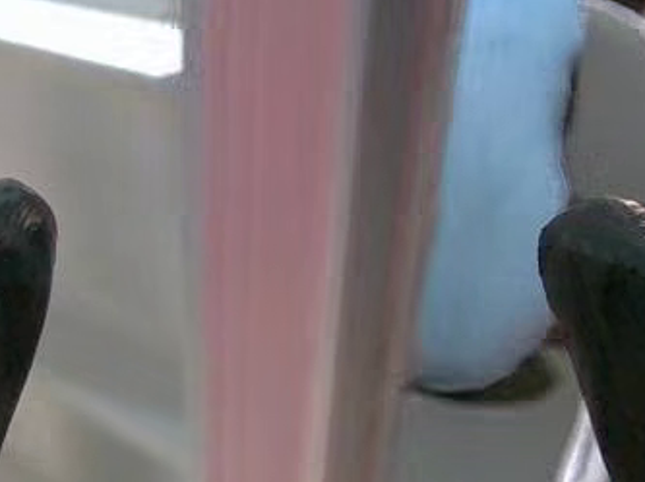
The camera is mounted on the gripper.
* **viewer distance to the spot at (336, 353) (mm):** 368
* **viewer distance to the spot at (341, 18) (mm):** 278
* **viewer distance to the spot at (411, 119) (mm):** 312
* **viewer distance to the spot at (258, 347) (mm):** 337
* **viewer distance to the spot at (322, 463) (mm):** 405
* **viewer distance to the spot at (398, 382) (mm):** 400
